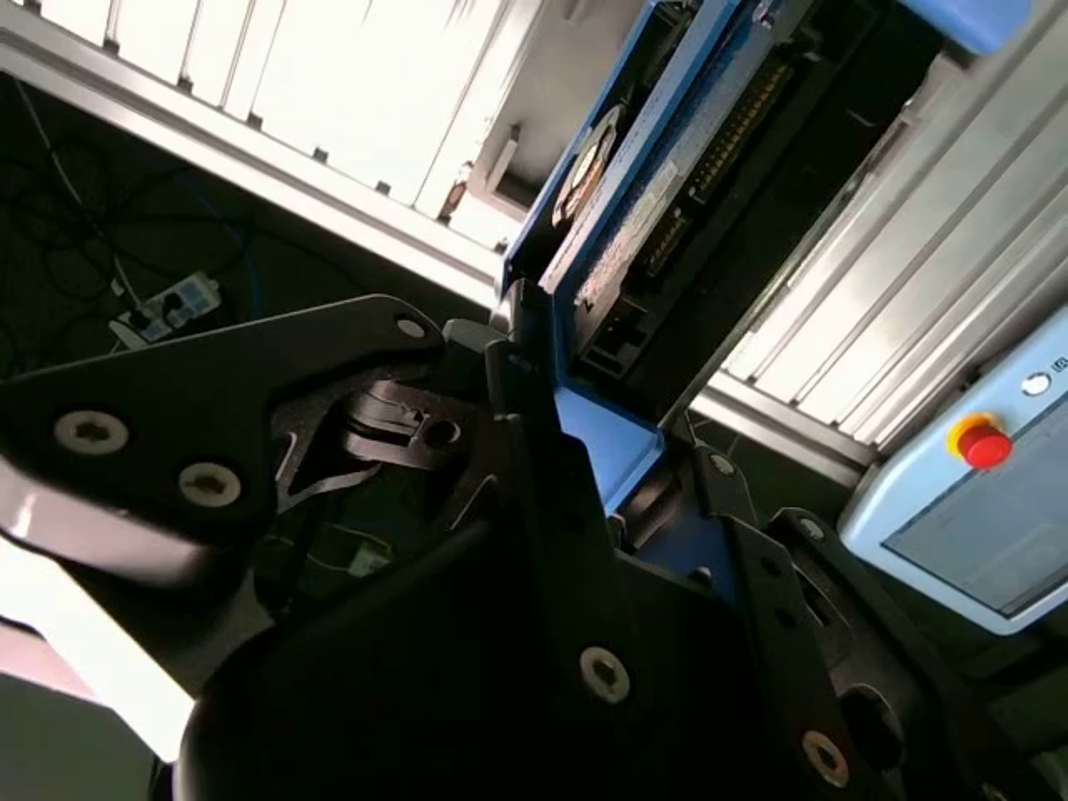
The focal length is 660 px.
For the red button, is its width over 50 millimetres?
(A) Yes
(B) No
B
